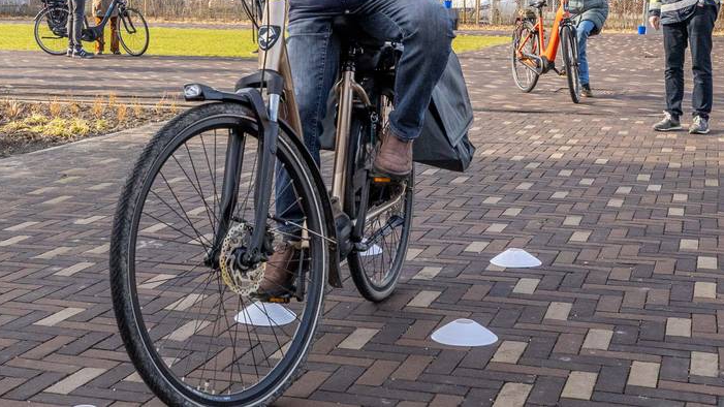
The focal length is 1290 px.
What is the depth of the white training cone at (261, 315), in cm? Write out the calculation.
Edge pixels: (237, 313), (296, 319)
Physical size ≈ 15.5 cm
Size in pixels = √((296 − 237)² + (319 − 313)²) = 59 px
Distance = focal length × physical size ÷ size in pixels = 1290 × 15.5 ÷ 59 = 338.9 cm
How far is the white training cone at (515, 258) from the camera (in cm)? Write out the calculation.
Edge pixels: (489, 260), (541, 260)
Physical size ≈ 20.2 cm
Size in pixels = 541 − 489 = 52 px
Distance = focal length × physical size ÷ size in pixels = 1290 × 20.2 ÷ 52 = 501.1 cm
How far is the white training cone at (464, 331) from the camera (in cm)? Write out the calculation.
Edge pixels: (431, 334), (498, 338)
Physical size ≈ 20.4 cm
Size in pixels = √((498 − 431)² + (338 − 334)²) = 67 px
Distance = focal length × physical size ÷ size in pixels = 1290 × 20.4 ÷ 67 = 392.8 cm
